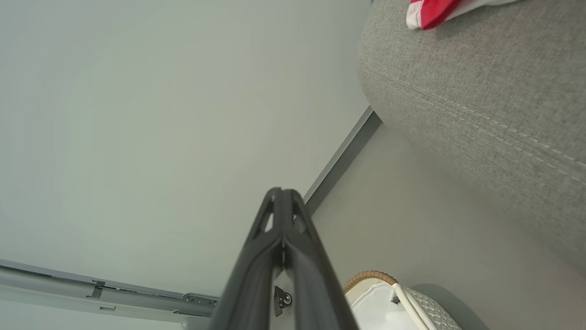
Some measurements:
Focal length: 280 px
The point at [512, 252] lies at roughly 41.5 centimeters from the camera.
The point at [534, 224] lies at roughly 18.6 centimeters from the camera.
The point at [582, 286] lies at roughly 34.2 centimeters from the camera.
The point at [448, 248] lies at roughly 49.2 centimeters from the camera.
